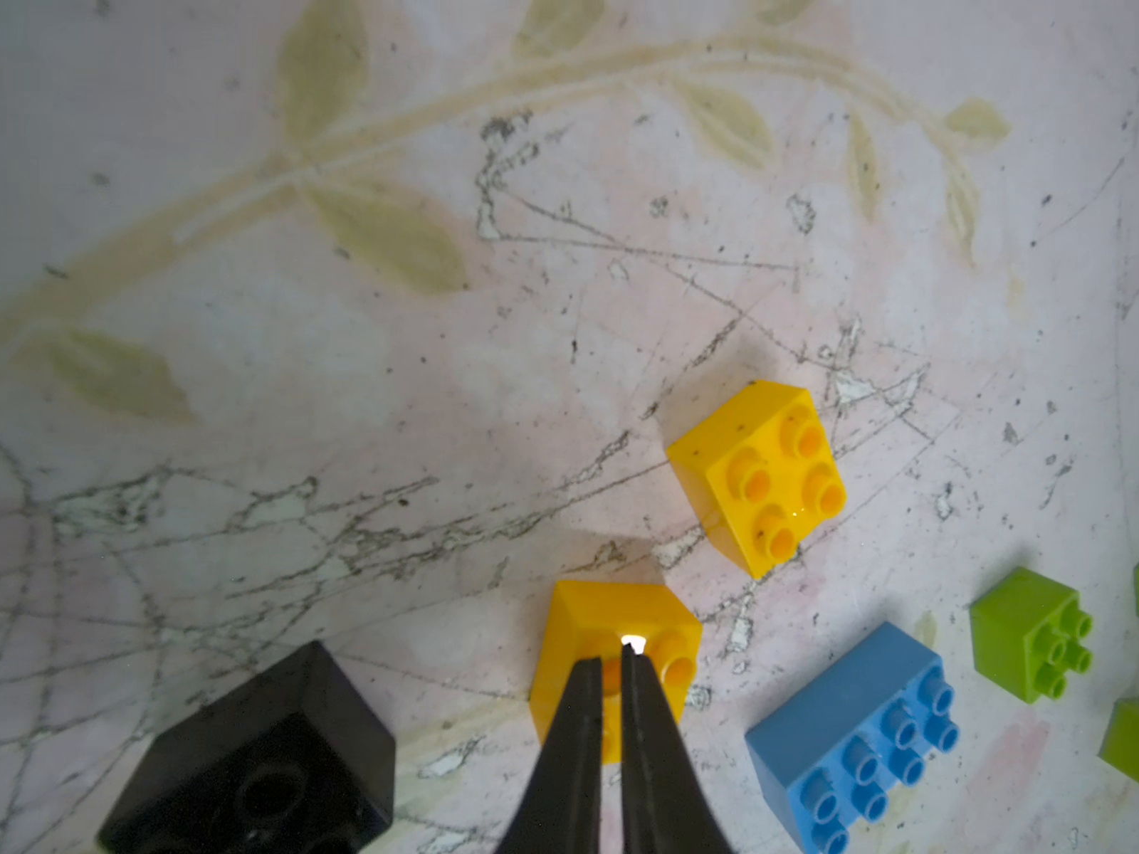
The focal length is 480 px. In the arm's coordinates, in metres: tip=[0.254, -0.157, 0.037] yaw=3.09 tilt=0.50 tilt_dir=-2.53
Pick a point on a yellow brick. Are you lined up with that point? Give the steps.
Yellow brick: pixel (605, 613)
Going straight down, the gripper lands at: (607, 677)
Error right in the image ≈ 0.003 m
Error up in the image ≈ 0.008 m
Image right, in the arm's axes = (cos(yaw), sin(yaw)) = (cos(3.09), sin(3.09)) = (-0.999, 0.052)
Image up, in the arm's axes = (-sin(yaw), cos(yaw)) = (-0.052, -0.999)
Move = error right × image right + error up × image up = 0.003 × (-0.999, 0.052) + 0.008 × (-0.052, -0.999) = (-0.003, -0.008) m
New position = tip + move = (0.254, -0.157) + (-0.003, -0.008) = (0.251, -0.165) m
Length of the move = √((-0.003)² + (-0.008)²) = 0.009 m
Lined up (within 0.02 m)? 0.009 < 0.02, so yes
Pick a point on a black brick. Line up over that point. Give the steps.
Black brick: pixel (258, 754)
Going straight down, the gripper lands at: (607, 677)
Error right in the image ≈ -0.059 m
Error up in the image ≈ 0.002 m
Image right, in the arm's axes = (cos(yaw), sin(yaw)) = (cos(3.09), sin(3.09)) = (-0.999, 0.052)
Image up, in the arm's axes = (-sin(yaw), cos(yaw)) = (-0.052, -0.999)
Move = error right × image right + error up × image up = -0.059 × (-0.999, 0.052) + 0.002 × (-0.052, -0.999) = (0.059, -0.005) m
New position = tip + move = (0.254, -0.157) + (0.059, -0.005) = (0.313, -0.162) m
Length of the move = √(0.059² + (-0.005)²) = 0.059 m
Lined up before moving (within 0.02 m)? 0.059 ≥ 0.02, so no
